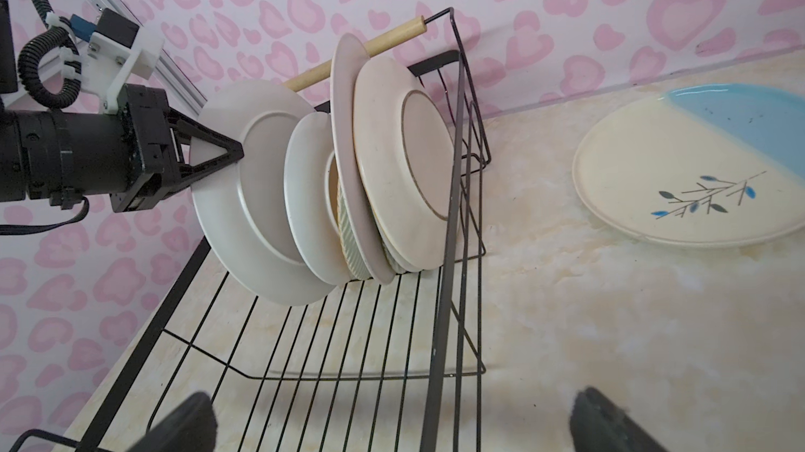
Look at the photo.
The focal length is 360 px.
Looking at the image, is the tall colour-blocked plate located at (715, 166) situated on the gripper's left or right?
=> Easy: right.
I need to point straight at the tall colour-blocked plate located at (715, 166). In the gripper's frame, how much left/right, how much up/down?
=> The gripper should go 31.2 centimetres right and 3.5 centimetres down.
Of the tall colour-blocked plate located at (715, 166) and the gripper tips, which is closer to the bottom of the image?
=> The gripper tips are closer to the bottom edge than the tall colour-blocked plate located at (715, 166).
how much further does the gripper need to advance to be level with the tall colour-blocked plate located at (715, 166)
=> Roughly 25.7 centimetres.
